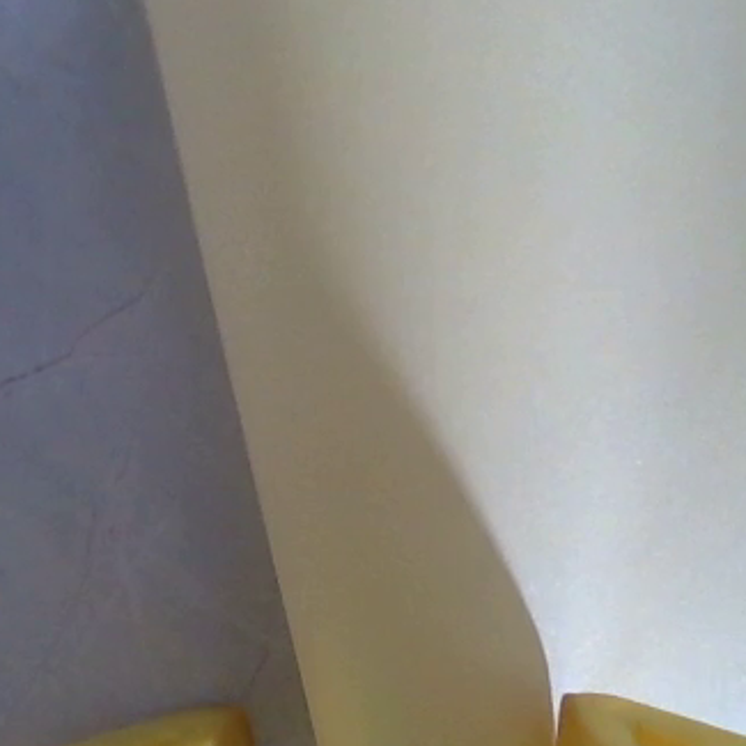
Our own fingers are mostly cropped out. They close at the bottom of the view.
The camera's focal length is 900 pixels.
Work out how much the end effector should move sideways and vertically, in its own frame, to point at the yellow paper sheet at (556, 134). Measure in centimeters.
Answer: It's 1.6 cm to the right and 5.7 cm up in the gripper's frame.
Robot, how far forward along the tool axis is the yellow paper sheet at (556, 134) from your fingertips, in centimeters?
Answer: 2.3 cm or so.
